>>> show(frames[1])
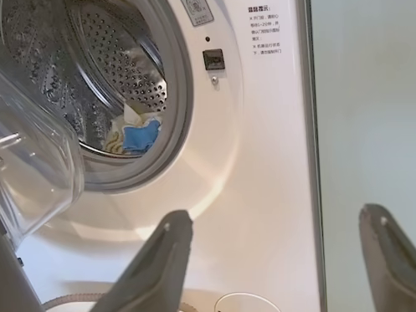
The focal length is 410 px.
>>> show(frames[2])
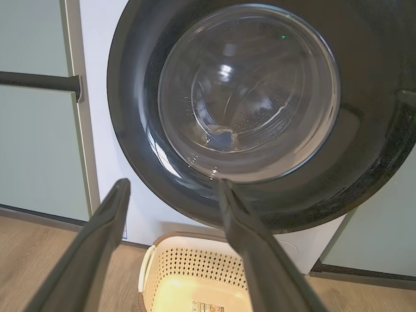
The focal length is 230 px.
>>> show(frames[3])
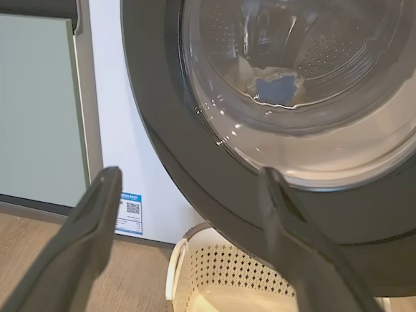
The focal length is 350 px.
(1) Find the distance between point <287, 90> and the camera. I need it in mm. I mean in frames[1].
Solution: 414
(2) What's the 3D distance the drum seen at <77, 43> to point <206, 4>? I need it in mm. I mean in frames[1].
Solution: 472
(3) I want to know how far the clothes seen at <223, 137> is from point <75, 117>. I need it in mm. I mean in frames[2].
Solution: 328
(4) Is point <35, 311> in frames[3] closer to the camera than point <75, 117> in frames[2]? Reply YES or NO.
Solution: YES
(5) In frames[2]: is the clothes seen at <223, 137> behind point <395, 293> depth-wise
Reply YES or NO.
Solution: NO
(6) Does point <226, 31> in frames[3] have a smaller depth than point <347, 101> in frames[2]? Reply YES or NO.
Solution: NO
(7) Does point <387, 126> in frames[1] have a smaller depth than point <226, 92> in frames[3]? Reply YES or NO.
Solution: YES
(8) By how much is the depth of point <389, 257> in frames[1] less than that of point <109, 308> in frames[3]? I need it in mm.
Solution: 565
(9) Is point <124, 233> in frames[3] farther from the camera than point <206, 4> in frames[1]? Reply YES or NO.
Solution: YES
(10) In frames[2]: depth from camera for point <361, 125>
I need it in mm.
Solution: 404
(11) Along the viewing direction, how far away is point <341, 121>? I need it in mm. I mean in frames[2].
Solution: 412
